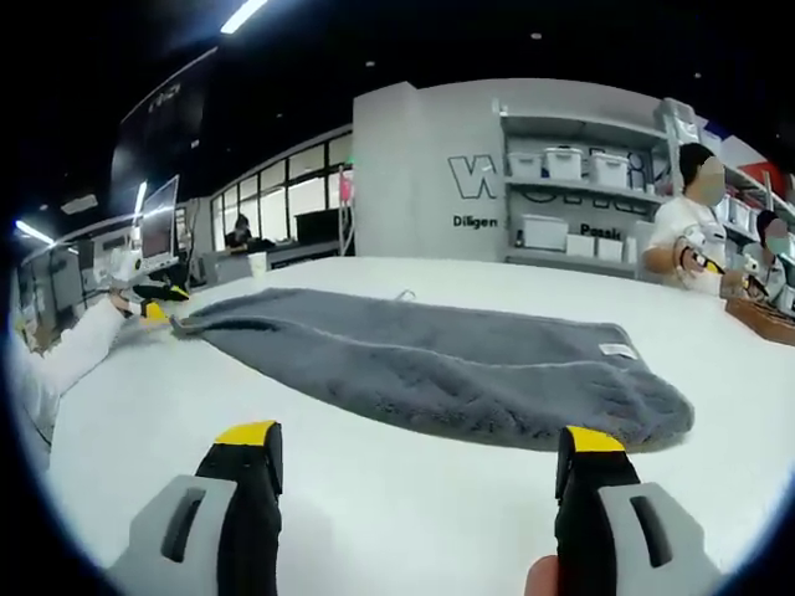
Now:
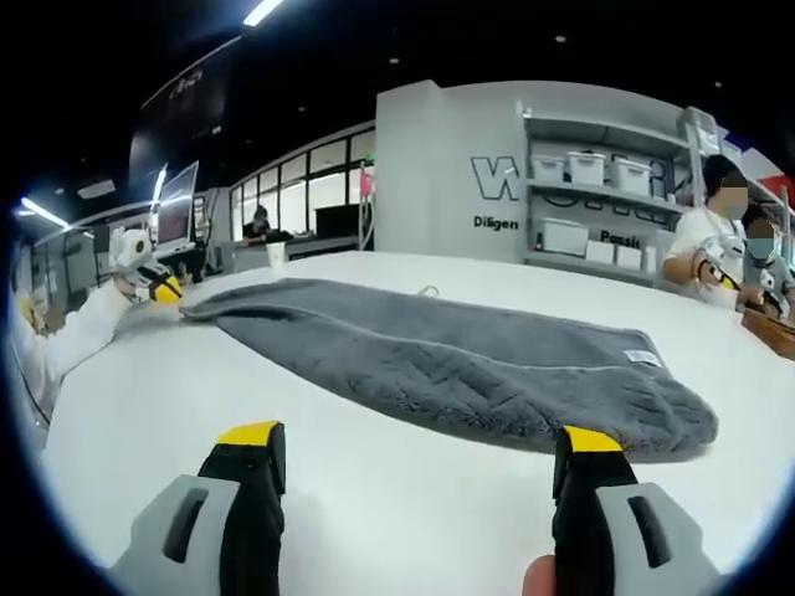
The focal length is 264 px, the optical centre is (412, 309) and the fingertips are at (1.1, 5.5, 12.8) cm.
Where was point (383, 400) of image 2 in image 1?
[360, 403]
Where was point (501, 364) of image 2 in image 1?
[472, 364]
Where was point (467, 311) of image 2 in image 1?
[443, 313]
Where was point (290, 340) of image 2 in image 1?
[275, 351]
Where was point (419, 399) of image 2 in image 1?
[393, 401]
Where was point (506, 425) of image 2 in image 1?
[475, 422]
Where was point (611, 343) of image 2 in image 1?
[585, 338]
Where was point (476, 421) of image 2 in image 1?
[446, 419]
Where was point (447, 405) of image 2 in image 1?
[419, 406]
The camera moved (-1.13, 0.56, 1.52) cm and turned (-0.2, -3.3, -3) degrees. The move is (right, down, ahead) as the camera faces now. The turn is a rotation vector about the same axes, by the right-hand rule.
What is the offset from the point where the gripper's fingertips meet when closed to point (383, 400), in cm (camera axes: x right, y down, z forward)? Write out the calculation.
Match in image 1: (360, 403)
Lens distortion: too large to triangulate
Depth ≈ 18.5 cm
Right of the camera ≈ -2.2 cm
Down from the camera ≈ 6.7 cm
Offset = (right, down, depth) - fingertips = (-2.2, 6.7, 18.5) - (1.1, 5.5, 12.8) = (-3.3, 1.2, 5.7) cm
Between the fingers? no
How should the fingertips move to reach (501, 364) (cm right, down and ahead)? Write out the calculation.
Match in image 1: (472, 364)
Lens distortion: too large to triangulate
Depth ≈ 22.1 cm
Right of the camera ≈ 7.8 cm
Down from the camera ≈ 4.8 cm
Offset = (right, down, depth) - fingertips = (7.8, 4.8, 22.1) - (1.1, 5.5, 12.8) = (6.7, -0.7, 9.3) cm
Between the fingers? no
